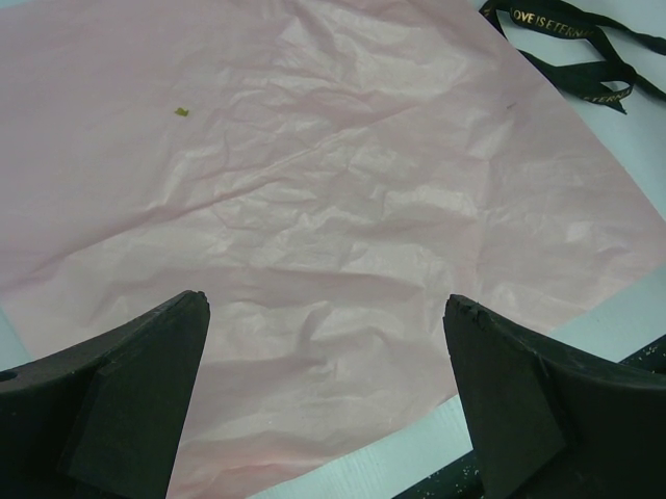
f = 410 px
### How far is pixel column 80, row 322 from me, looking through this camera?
32.5 cm

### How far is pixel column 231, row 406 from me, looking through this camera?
32.7 cm

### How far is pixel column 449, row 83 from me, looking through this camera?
44.5 cm

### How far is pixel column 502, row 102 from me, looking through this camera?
43.9 cm

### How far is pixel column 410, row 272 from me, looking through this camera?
38.9 cm

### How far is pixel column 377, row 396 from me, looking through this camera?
35.0 cm

